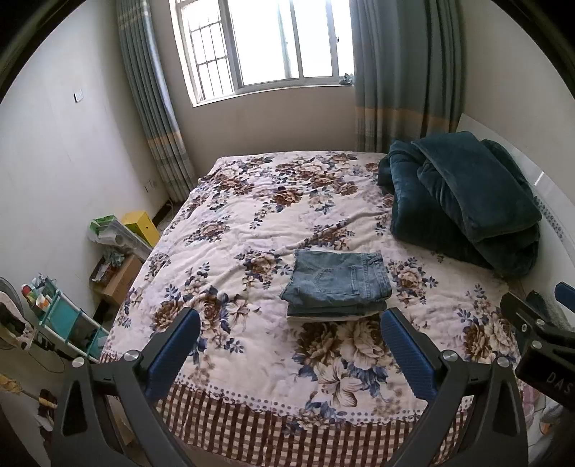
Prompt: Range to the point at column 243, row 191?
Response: About 690 mm

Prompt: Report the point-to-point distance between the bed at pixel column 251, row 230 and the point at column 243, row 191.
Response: About 196 mm

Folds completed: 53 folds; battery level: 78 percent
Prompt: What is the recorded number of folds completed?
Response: 53 folds

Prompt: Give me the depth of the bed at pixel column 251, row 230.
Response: About 556 mm

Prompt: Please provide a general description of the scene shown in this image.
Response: The image shows a bedroom viewed from above, with a bed covered by a floral sheet that has a checked border. Dark blue-green folded fabric rests on the bed, and a window with long grey curtains is on the far wall. Black mechanical parts of the gripper are visible along the lower and right edges of the image.

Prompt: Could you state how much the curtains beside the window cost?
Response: The price of the curtains cannot be determined from the photo.

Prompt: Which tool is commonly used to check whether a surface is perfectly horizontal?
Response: A spirit level

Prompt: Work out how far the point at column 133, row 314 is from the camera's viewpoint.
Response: About 418 mm

